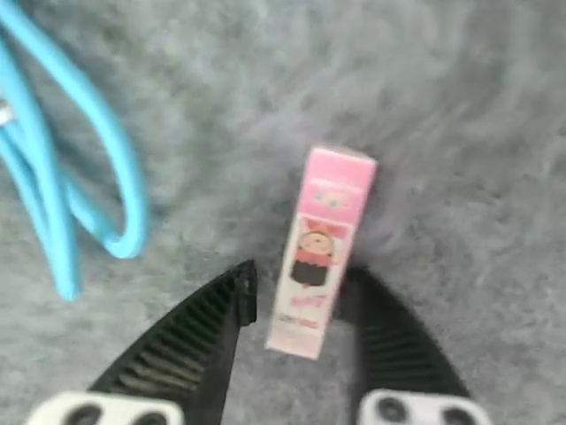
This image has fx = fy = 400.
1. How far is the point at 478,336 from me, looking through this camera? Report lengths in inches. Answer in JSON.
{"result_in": 5.3}
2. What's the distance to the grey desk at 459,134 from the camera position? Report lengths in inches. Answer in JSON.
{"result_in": 4.5}
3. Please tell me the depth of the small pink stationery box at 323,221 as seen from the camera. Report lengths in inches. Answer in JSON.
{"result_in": 4.2}
